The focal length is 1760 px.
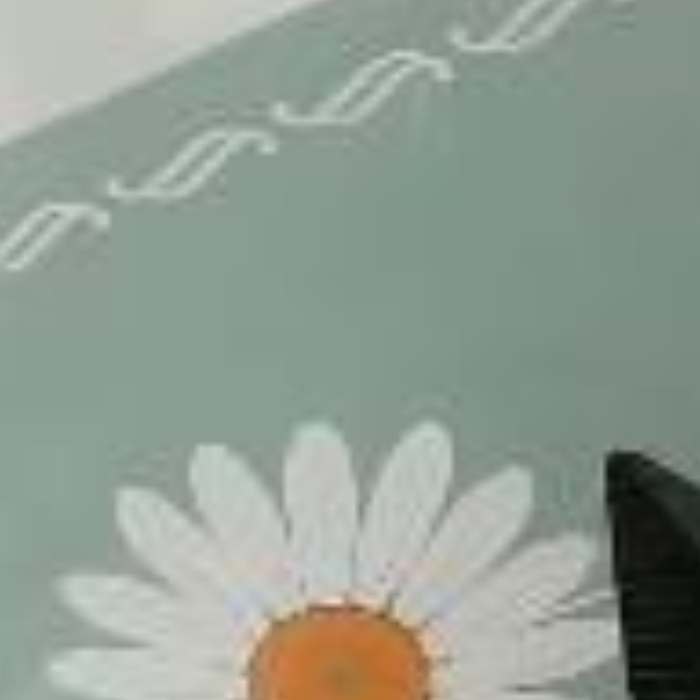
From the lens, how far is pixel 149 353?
34.2 cm

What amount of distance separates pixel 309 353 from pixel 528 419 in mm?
45

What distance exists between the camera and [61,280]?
33.6 cm

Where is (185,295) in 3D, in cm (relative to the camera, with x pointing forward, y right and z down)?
(33.7, -3.2, -1.1)

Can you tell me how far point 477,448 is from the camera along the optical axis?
34.8 cm

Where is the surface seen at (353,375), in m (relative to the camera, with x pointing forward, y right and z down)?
(0.343, 0.001, 0.005)

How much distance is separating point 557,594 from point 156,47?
0.137 metres

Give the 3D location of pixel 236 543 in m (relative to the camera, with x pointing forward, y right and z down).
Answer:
(0.357, -0.023, 0.039)

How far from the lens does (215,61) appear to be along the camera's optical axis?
0.319 m

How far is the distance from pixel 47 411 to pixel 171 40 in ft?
0.262

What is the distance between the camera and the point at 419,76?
0.320m

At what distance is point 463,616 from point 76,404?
0.090 meters

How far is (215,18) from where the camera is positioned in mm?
316

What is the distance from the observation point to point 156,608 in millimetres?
363

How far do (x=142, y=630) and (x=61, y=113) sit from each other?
0.111 m

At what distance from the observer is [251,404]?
345mm

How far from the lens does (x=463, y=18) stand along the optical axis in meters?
0.316

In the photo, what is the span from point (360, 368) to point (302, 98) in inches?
2.17
